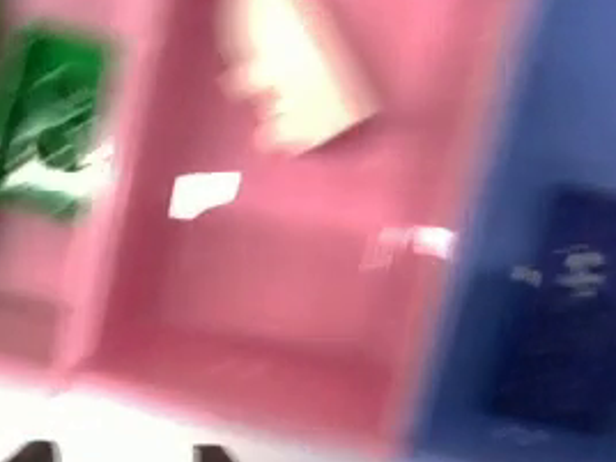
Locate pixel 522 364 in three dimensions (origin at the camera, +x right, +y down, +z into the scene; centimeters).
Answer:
(5.8, 3.7, 25.8)

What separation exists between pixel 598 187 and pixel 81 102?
14.2 cm

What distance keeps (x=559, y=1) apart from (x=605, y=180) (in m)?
0.05

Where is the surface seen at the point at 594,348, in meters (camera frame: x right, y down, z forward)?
(0.077, 0.033, 0.258)

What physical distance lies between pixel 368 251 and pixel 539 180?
0.05 m

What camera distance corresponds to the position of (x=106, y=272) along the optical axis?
20.1cm

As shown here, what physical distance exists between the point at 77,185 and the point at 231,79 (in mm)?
52

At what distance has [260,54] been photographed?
8.91 inches

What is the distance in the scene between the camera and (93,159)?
0.785 feet

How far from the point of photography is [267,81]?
22.7 cm

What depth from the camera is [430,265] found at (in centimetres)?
20.4

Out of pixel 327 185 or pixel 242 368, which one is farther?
pixel 327 185

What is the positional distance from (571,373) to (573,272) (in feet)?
0.09

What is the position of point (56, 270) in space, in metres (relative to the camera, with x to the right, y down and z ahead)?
(-0.074, 0.011, 0.259)

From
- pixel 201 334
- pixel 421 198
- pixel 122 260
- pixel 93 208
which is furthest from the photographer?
pixel 201 334

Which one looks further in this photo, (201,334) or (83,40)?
(201,334)

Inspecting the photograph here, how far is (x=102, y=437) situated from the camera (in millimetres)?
266

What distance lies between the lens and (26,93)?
23.8 centimetres

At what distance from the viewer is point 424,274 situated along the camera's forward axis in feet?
0.67

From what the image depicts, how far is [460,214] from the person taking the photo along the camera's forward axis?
19.6cm

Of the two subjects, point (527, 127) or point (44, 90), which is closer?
point (44, 90)

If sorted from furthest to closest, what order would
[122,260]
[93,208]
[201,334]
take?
1. [201,334]
2. [122,260]
3. [93,208]

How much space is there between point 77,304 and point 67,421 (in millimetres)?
85
